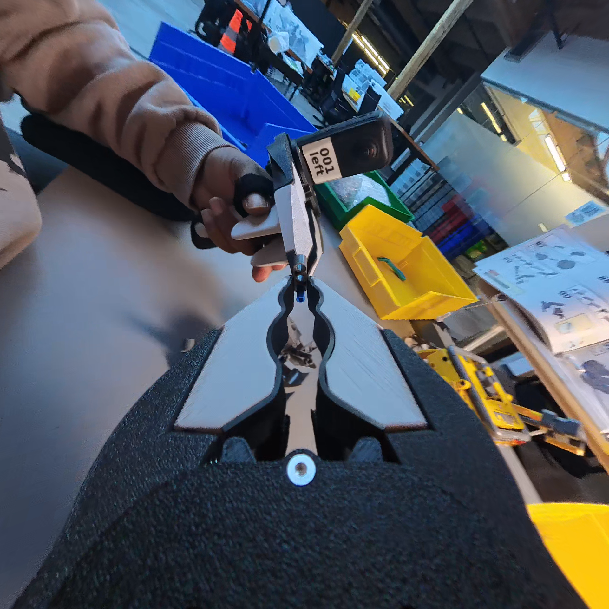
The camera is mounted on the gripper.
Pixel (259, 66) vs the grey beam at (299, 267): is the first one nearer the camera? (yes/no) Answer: no
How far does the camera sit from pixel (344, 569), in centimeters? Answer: About 4 centimeters from the camera.
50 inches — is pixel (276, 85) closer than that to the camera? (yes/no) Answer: no
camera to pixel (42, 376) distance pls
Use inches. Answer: Estimated at 6 inches.
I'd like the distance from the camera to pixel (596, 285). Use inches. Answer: Depth: 13 inches.
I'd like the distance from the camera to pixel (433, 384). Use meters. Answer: Estimated at 0.07 meters.
